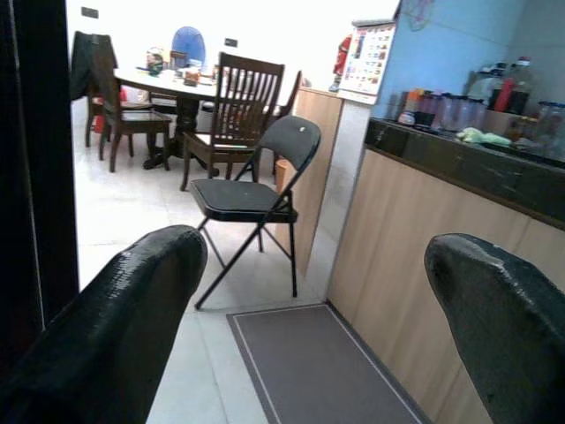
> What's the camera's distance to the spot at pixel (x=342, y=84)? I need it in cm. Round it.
approximately 144 centimetres
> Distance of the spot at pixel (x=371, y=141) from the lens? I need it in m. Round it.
approximately 1.27 metres
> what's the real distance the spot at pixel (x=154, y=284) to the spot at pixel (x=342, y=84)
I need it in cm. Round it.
approximately 149 centimetres
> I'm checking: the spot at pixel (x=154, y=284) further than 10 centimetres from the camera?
nope
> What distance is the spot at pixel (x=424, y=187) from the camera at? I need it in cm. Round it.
approximately 106 centimetres
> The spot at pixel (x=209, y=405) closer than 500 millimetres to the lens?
nope
